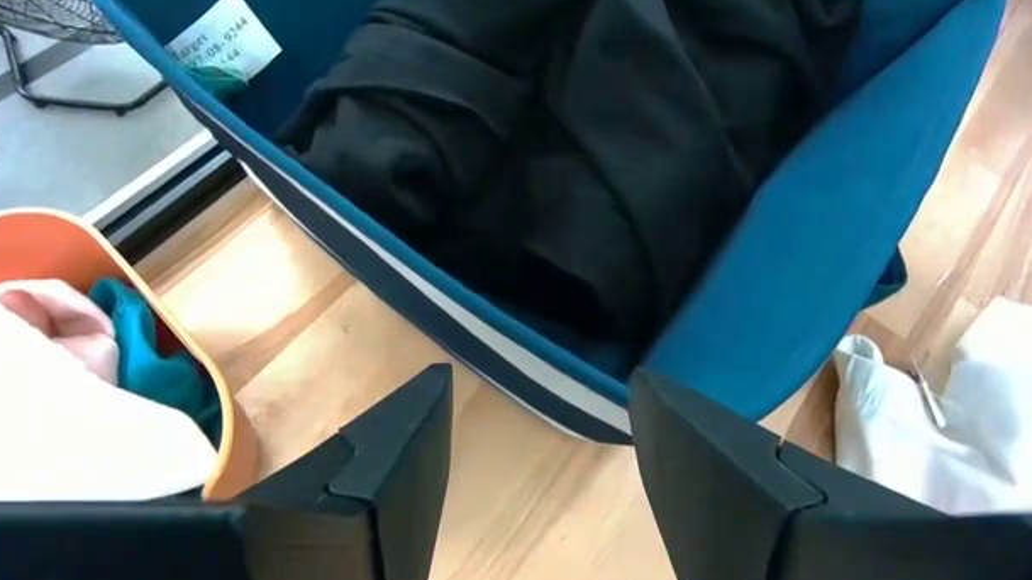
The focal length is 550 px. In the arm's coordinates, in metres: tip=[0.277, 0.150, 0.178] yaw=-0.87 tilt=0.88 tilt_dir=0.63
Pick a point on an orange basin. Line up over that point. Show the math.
Orange basin: at (36, 246)
Where the gripper would land: (485, 530)
Offset right in the image ≈ -0.194 m
Offset up in the image ≈ 0.096 m
Image right, in the arm's axes = (cos(yaw), sin(yaw)) = (cos(-0.87), sin(-0.87)) = (0.645, -0.764)
Image up, in the arm's axes = (-sin(yaw), cos(yaw)) = (0.764, 0.645)
Move = offset right × image right + offset up × image up = -0.194 × (0.645, -0.764) + 0.096 × (0.764, 0.645) = (-0.052, 0.210) m
New position = tip + move = (0.277, 0.150) + (-0.052, 0.210) = (0.225, 0.360) m
Length of the move = √((-0.052)² + 0.210²) = 0.216 m
Lined up before the move (within 0.02 m)? 0.216 ≥ 0.02, so no
